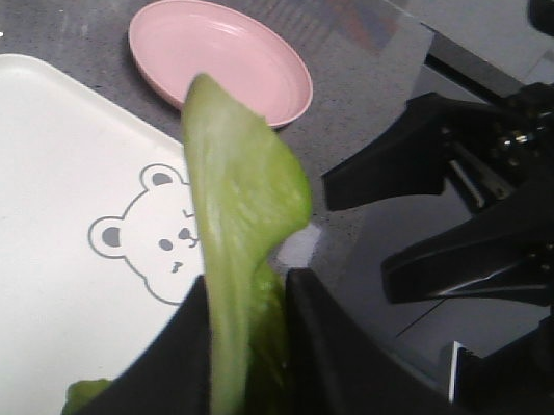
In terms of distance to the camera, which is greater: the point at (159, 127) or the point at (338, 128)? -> The point at (338, 128) sits farther back.
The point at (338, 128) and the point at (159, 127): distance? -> It's about 209 mm.
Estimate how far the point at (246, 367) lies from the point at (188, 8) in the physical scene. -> The distance is about 529 mm.
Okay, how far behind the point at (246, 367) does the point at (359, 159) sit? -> 163 mm more distance.
